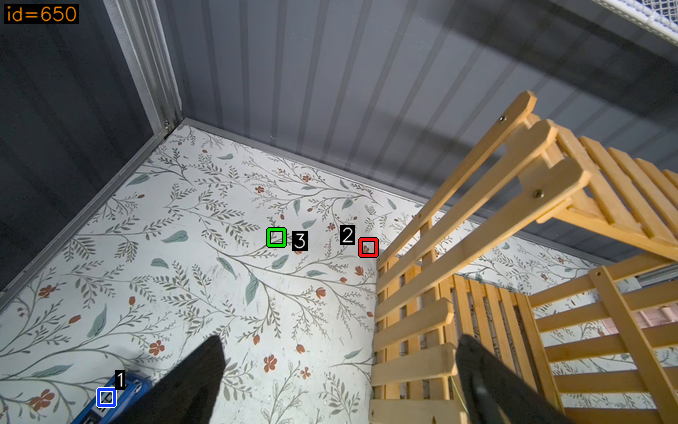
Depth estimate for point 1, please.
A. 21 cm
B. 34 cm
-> A. 21 cm
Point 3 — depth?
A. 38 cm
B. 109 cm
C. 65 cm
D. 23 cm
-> A. 38 cm
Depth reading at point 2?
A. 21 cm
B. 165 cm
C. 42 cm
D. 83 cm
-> C. 42 cm
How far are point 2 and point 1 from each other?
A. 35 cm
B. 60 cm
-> A. 35 cm
